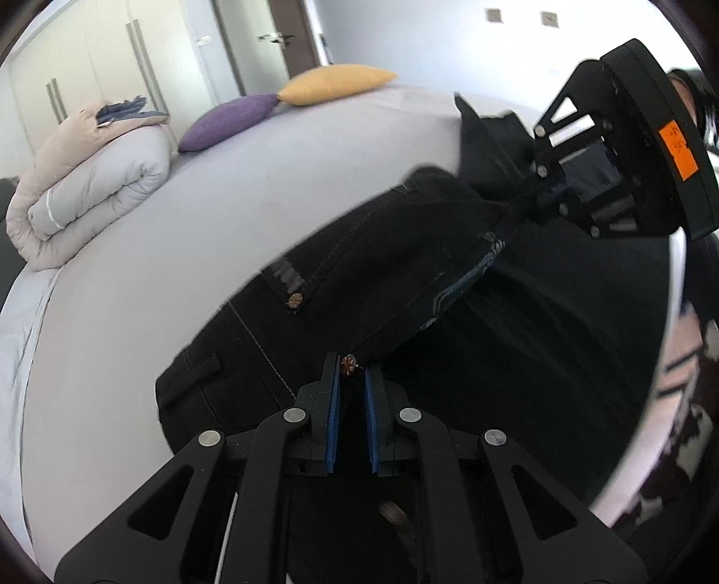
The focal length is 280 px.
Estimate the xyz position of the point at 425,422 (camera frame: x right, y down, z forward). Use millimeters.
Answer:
(22, 39, 74)

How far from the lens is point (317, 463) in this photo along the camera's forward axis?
0.213ft

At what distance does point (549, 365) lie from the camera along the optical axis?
137 mm

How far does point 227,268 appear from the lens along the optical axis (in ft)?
1.016

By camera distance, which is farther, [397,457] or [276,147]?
[276,147]

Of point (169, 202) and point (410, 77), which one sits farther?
point (410, 77)

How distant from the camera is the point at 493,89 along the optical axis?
1.066 metres

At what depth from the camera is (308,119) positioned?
665mm

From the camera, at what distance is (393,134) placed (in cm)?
46.5

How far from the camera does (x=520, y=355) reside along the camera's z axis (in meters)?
0.143

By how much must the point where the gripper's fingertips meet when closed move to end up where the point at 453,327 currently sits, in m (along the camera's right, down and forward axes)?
(0.057, -0.015, 0.019)

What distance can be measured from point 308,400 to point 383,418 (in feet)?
0.086

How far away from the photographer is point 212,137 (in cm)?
75.3

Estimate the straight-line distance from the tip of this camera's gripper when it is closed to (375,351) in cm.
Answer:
1.3

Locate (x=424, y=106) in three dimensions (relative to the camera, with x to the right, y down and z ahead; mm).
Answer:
(180, -468, 565)

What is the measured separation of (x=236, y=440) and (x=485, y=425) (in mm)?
124

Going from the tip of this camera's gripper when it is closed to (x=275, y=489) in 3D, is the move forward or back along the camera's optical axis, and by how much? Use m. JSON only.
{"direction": "back", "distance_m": 0.081}

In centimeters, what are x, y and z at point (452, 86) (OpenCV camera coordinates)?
(62.0, -127.7, 128.3)

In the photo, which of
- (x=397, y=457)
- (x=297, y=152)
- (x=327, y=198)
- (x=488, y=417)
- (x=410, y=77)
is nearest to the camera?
(x=397, y=457)

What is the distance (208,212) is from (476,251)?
0.436 meters

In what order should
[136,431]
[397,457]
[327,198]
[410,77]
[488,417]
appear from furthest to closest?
[410,77] → [327,198] → [136,431] → [488,417] → [397,457]

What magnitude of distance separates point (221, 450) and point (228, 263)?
29.1 cm

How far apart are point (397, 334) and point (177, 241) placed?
16.45 inches

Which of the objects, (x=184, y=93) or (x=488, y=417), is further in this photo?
(x=184, y=93)

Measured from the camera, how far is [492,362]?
142 mm

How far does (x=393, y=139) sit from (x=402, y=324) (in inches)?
17.20

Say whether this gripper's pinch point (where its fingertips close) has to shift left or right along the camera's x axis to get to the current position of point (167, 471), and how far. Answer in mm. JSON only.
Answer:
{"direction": "left", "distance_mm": 49}
